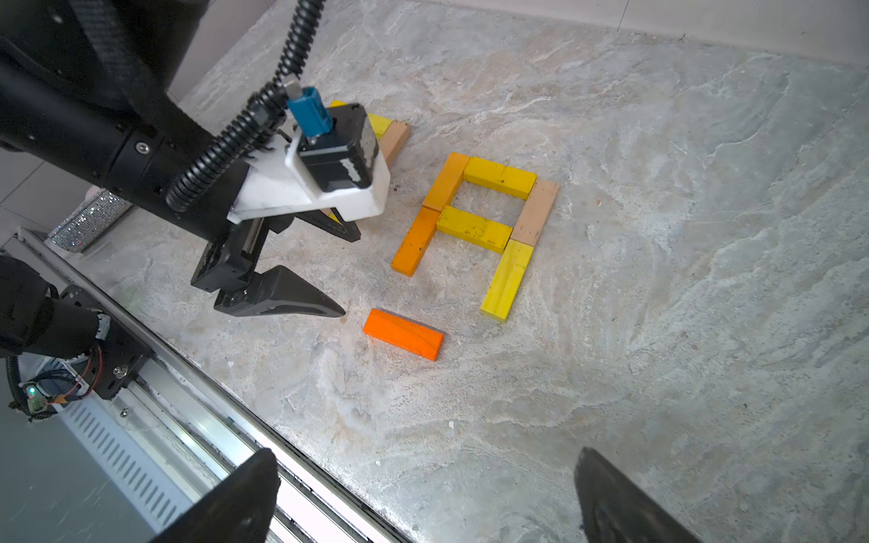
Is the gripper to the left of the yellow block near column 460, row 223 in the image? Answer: Yes.
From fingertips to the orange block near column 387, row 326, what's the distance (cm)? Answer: 25.3
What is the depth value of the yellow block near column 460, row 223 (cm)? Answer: 37.8
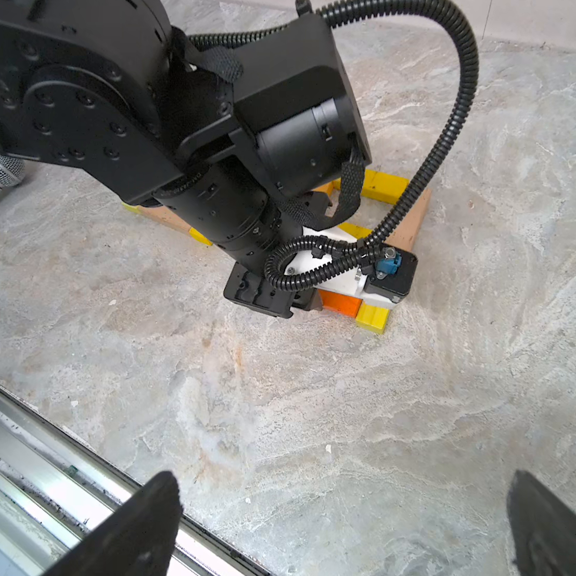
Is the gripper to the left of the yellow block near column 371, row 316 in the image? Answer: Yes.
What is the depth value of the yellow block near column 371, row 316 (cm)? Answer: 35.6
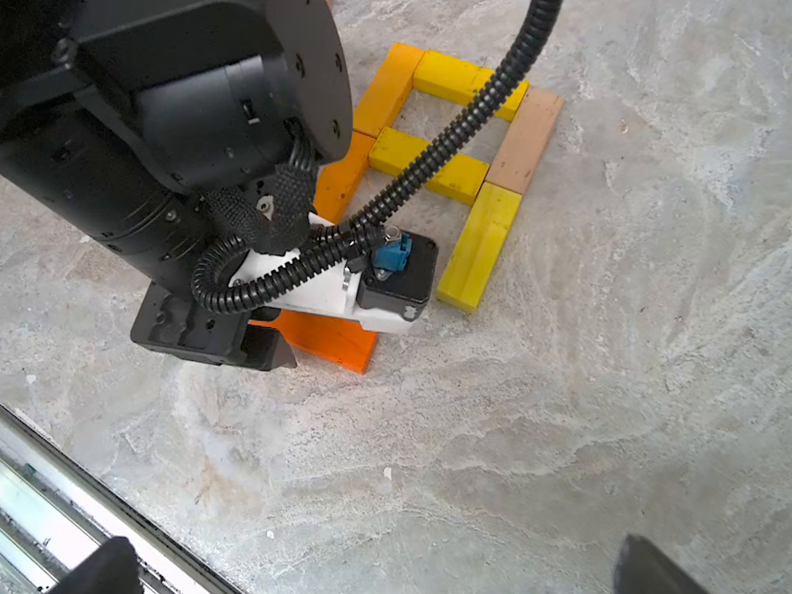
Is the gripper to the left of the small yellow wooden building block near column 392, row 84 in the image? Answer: Yes.
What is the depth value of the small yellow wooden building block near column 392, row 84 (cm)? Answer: 40.7
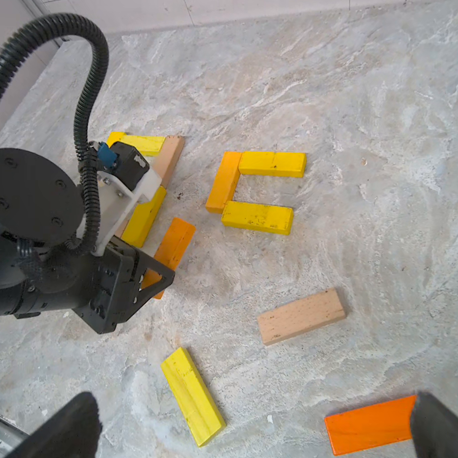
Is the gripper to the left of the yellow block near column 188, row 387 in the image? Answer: No.
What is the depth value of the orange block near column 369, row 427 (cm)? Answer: 27.9
